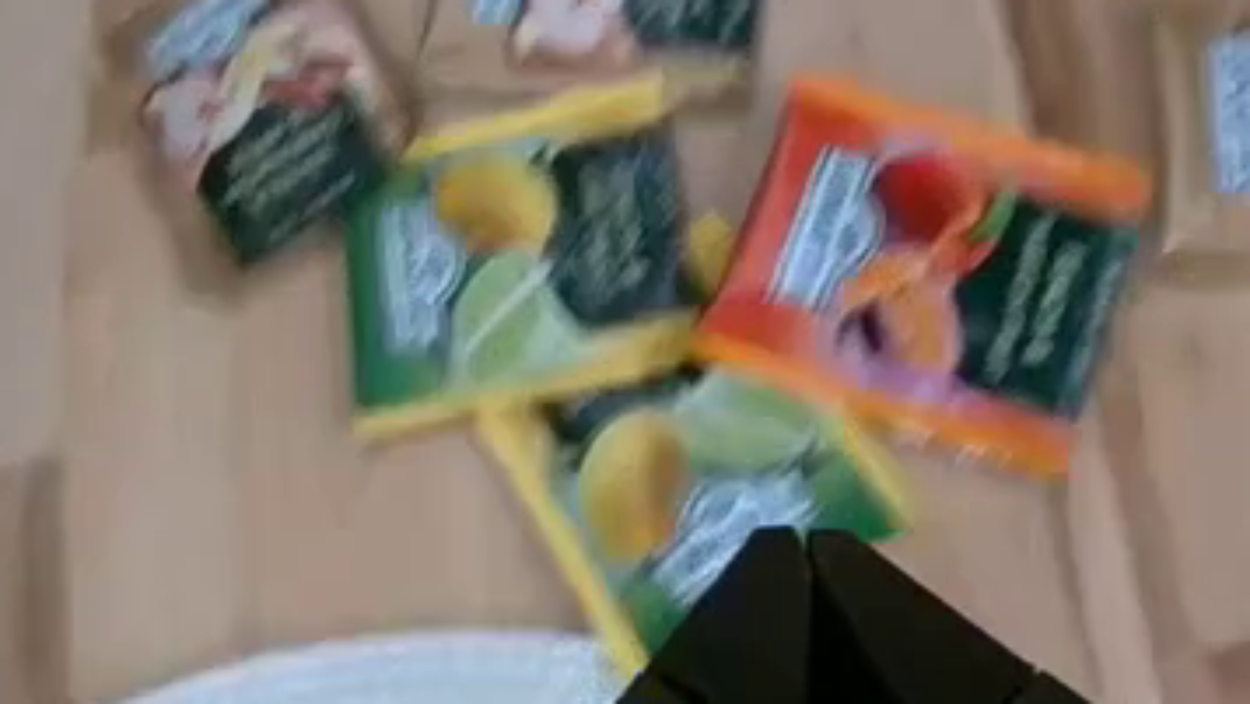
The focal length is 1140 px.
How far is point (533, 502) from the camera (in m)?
0.228
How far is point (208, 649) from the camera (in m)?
0.237
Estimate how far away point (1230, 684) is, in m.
0.207
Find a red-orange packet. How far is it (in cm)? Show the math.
Pixel: (919, 299)
Edge pixels: (755, 209), (1107, 326)
Size in the image = √((1107 - 755)² + (326 - 209)²) = 371 px
Real size ≈ 7.4 cm
Distance = focal length × real size / size in the image = 1140 × 7.4 / 371 = 22.7 cm
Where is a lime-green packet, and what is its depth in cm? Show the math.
Pixel: (523, 302)
Edge pixels: (351, 290), (680, 220)
Size in the image = √((680 - 351)² + (290 - 220)²) = 336 px
Real size ≈ 7.2 cm
Distance = focal length × real size / size in the image = 1140 × 7.2 / 336 = 24.4 cm
